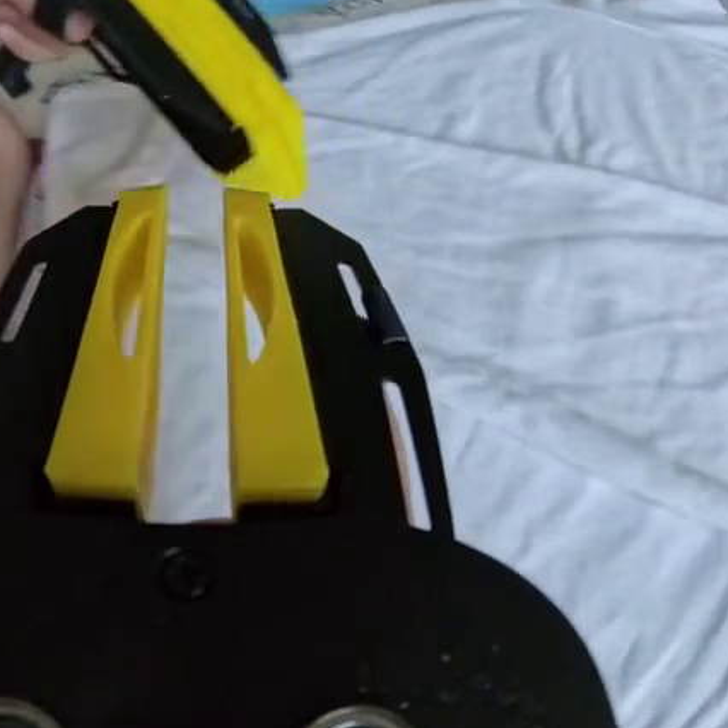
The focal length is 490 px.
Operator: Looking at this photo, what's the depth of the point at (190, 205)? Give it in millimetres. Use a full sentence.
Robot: The camera sees the point at (190, 205) at a depth of 327 millimetres.
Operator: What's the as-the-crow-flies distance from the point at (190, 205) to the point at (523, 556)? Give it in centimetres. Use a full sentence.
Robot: The actual distance between the point at (190, 205) and the point at (523, 556) is close to 31.5 centimetres.
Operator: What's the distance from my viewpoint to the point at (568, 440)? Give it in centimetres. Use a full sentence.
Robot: Measured from the camera, the point at (568, 440) is 30.0 centimetres away.
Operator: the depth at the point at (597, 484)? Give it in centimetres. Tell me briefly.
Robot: The point at (597, 484) is at a depth of 29.2 centimetres.
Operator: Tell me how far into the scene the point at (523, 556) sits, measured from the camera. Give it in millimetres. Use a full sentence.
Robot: Seen from the camera, the point at (523, 556) lies at a depth of 274 millimetres.
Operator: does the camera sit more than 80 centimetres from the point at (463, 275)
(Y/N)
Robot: N
